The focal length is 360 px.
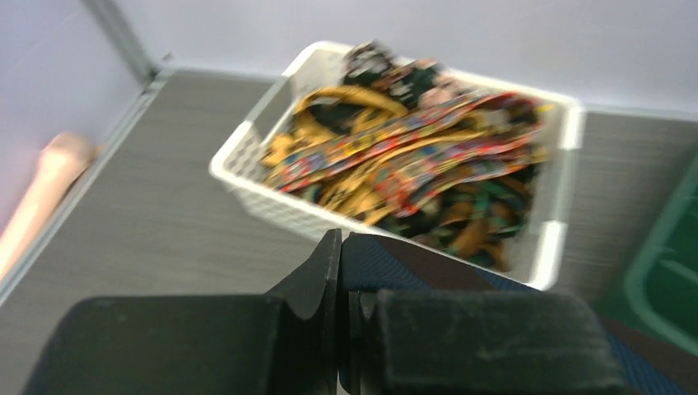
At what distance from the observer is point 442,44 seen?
0.44 meters

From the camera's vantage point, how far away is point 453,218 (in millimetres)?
295

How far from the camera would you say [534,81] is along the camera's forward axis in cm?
44.9

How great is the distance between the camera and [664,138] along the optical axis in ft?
1.33

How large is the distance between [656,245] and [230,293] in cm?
35.3

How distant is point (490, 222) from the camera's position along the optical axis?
297mm

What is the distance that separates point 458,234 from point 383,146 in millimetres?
107

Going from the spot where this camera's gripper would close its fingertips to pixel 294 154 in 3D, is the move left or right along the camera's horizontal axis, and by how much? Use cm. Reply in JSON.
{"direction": "left", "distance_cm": 5.3}

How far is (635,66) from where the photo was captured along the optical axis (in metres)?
0.41

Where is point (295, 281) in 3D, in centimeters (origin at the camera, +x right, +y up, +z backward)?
(-1.4, -2.2, -9.4)

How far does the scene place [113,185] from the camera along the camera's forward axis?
1.411ft

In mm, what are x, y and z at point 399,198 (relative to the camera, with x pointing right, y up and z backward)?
(41, 0, -288)

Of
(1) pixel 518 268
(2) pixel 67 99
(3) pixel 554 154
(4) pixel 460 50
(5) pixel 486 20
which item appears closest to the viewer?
(1) pixel 518 268

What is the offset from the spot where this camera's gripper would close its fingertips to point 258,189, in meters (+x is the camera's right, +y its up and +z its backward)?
(-0.075, 0.026, -0.158)

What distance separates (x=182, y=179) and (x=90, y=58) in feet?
0.80

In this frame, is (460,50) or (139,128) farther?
(139,128)

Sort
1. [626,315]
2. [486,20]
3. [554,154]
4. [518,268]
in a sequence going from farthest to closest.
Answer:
[486,20]
[554,154]
[518,268]
[626,315]

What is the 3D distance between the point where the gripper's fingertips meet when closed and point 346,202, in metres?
0.19

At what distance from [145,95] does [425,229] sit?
0.49m

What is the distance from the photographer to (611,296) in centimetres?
27.9

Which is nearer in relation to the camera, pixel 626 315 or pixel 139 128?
pixel 626 315

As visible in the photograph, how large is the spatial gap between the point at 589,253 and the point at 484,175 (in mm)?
143

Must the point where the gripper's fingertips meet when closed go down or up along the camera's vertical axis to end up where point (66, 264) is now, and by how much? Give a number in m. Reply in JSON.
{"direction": "down", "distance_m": 0.052}

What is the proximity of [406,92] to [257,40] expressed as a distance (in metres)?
0.25

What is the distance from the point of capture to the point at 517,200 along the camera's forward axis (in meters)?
0.31

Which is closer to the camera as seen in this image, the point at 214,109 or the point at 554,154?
the point at 554,154

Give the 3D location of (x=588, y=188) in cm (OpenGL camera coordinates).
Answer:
(25.6, 1.0, -37.7)
